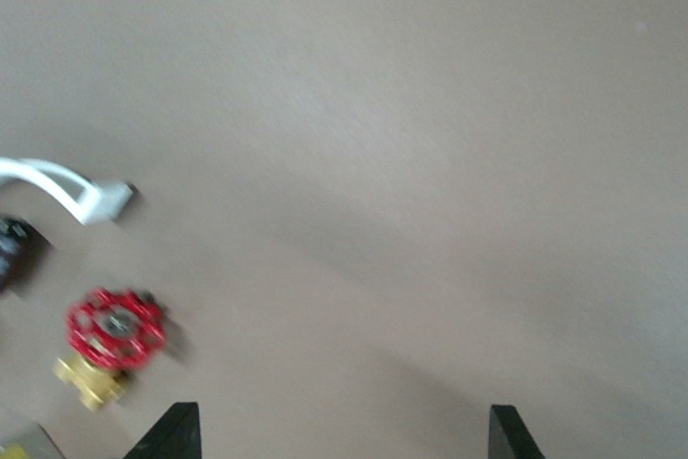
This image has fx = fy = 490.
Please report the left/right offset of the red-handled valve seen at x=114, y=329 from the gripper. 0.135 metres to the left
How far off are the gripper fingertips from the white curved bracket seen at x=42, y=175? 0.240 metres
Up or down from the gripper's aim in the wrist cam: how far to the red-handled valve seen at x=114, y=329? 0.006 metres up
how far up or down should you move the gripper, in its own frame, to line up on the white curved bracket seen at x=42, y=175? 0.092 metres up
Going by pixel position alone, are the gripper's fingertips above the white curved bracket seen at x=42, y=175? no
